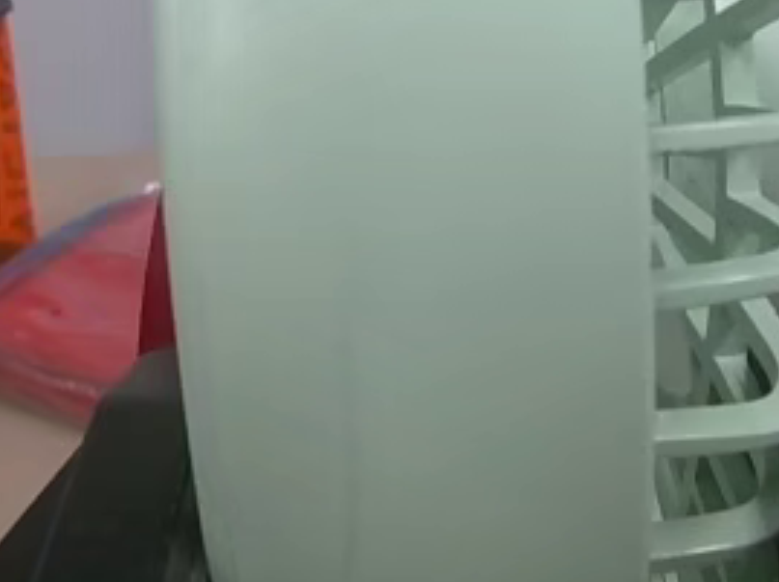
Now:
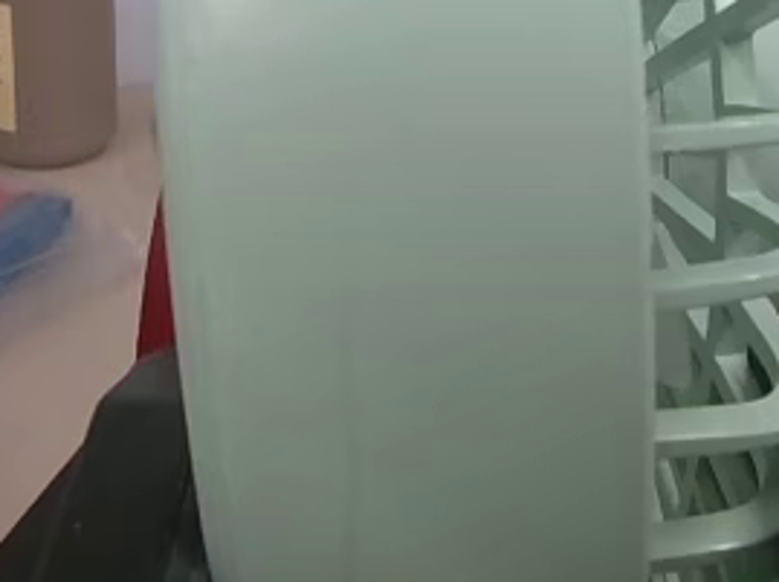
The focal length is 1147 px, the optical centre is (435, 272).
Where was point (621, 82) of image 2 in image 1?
moved
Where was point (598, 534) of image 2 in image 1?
moved
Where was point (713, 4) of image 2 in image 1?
on the gripper
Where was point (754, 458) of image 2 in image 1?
on the gripper
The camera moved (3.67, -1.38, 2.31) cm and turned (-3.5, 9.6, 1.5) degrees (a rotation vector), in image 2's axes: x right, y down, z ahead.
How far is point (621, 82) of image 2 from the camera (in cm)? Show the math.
Same point in image 1: it moved, so can't triangulate
Depth ≈ 5.9 cm
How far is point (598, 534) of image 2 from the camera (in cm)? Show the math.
Same point in image 1: it moved, so can't triangulate
Depth ≈ 6.2 cm
